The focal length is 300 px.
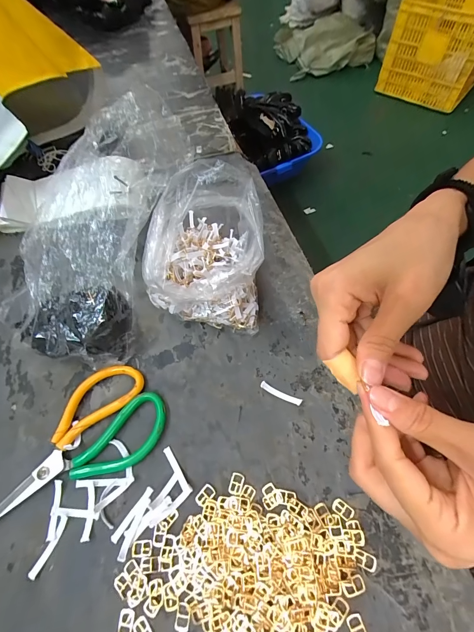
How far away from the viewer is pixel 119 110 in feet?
1.115

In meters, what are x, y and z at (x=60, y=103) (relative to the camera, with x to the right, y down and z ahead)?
(-0.334, -0.402, 0.573)

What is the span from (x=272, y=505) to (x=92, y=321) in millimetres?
246

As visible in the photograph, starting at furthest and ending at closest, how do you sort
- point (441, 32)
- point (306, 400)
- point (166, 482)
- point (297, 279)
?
1. point (441, 32)
2. point (297, 279)
3. point (306, 400)
4. point (166, 482)

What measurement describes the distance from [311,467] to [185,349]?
0.179 meters

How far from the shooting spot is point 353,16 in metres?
1.931

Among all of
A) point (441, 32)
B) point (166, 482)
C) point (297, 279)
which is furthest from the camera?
point (441, 32)

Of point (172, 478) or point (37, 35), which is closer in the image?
point (172, 478)

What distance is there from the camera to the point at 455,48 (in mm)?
1481

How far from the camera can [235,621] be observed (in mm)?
237

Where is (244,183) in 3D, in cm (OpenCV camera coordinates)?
(0.9, -14.2, 32.3)

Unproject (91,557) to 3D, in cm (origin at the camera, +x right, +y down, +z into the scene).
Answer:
(-12.7, 21.0, 26.3)

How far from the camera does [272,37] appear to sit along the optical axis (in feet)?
6.634

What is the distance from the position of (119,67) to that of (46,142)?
0.318 meters

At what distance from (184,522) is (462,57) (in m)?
2.191

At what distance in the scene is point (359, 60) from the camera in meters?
1.951

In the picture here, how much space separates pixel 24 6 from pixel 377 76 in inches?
78.08

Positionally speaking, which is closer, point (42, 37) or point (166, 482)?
point (166, 482)

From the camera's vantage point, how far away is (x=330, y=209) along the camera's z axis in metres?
1.487

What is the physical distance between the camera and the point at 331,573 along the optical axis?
0.247 metres

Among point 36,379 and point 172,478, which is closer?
point 172,478

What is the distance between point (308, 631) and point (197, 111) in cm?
68.9

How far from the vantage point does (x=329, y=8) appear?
6.693 feet
